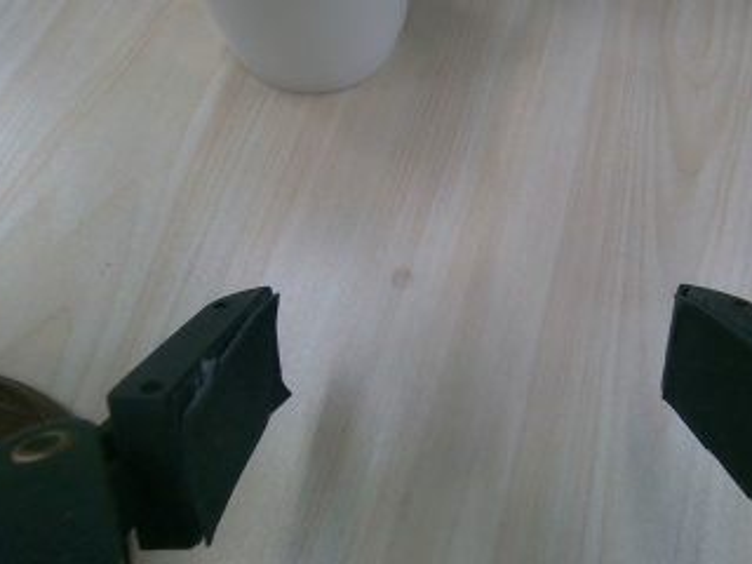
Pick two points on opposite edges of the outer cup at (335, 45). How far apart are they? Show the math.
Actual span ≈ 5.1 cm
Edges: (231, 45), (393, 45)
Apparent span = 393 - 231 = 162 px
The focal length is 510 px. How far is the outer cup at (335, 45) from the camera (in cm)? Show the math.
Depth = focal length · actual span / apparent span = 510 · 5.1 / 162 = 16.1 cm
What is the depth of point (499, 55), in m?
0.18
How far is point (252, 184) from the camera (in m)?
0.16
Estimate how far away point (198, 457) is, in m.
0.07
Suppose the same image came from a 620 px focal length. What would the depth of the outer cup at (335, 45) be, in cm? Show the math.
Depth = focal length · actual span / apparent span = 620 · 5.1 / 162 = 19.5 cm
